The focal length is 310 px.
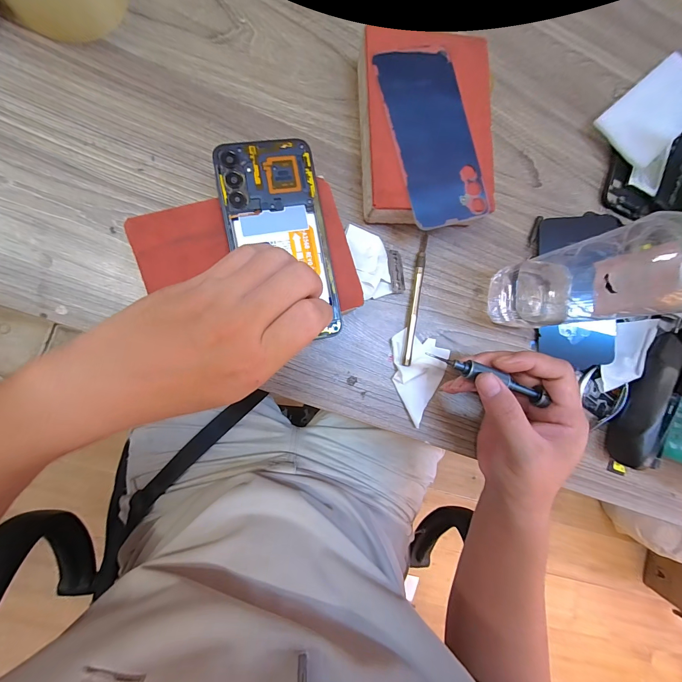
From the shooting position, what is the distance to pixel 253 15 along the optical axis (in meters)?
0.285

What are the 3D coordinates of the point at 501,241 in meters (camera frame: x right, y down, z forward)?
(0.169, -0.105, 0.326)

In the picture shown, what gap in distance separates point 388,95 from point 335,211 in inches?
4.63

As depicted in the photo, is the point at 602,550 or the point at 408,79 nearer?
the point at 408,79

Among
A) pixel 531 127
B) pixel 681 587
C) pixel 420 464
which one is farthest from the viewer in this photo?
pixel 681 587

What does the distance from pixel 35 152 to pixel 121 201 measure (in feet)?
0.235

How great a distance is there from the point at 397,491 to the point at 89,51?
588mm

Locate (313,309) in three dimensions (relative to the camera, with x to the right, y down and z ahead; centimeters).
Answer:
(-1.6, -1.9, 18.0)

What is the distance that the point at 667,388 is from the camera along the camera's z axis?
30.3cm

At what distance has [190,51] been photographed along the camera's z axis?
276mm

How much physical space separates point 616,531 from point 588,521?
0.111 meters

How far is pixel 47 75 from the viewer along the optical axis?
259mm

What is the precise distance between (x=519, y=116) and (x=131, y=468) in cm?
64.0

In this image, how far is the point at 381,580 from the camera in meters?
0.293

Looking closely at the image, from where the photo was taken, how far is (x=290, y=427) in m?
0.473

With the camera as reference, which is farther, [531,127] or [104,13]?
[531,127]

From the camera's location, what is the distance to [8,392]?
17.1cm

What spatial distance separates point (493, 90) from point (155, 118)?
0.335 metres

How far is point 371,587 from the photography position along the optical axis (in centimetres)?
27.5

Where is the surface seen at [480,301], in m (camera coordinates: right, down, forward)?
(0.144, -0.041, 0.320)

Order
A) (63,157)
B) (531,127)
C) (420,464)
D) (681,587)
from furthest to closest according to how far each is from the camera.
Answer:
(681,587)
(420,464)
(531,127)
(63,157)

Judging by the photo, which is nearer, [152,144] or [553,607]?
[152,144]

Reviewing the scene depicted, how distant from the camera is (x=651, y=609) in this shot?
120.9 centimetres
